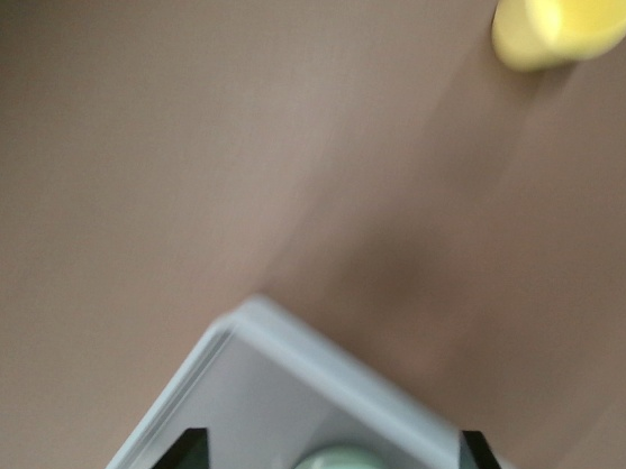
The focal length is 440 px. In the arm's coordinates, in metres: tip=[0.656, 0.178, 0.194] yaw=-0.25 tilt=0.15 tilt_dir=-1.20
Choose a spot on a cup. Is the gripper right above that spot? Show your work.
Cup: pixel (537, 34)
Spot straight below the gripper: (328, 300)
Offset right in the image ~ 0.133 m
Offset up in the image ~ 0.182 m
Image right, in the arm's axes = (cos(yaw), sin(yaw)) = (cos(-0.25), sin(-0.25)) = (0.969, -0.247)
Image up, in the arm's axes = (-sin(yaw), cos(yaw)) = (0.247, 0.969)
Move = offset right * image right + offset up * image up = 0.133 * (0.969, -0.247) + 0.182 * (0.247, 0.969) = (0.174, 0.144) m
Target = tip + move = (0.656, 0.178) + (0.174, 0.144) = (0.830, 0.322) m
Distance to move = sqrt(0.174**2 + 0.144**2) = 0.226 m
Lined up (within 0.02 m)? 0.226 >= 0.02, so no
